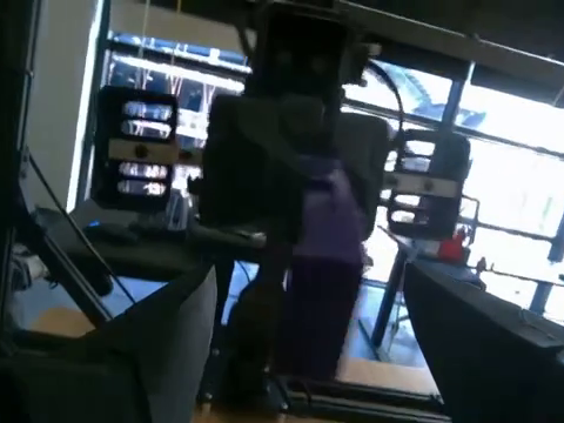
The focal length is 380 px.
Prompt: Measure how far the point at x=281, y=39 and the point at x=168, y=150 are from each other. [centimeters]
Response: 7.9 centimetres.

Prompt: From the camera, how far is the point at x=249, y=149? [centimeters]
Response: 15.4 centimetres.

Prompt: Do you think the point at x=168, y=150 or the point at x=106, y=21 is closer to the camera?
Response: The point at x=168, y=150.

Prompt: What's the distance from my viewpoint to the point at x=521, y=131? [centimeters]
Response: 311.0 centimetres.

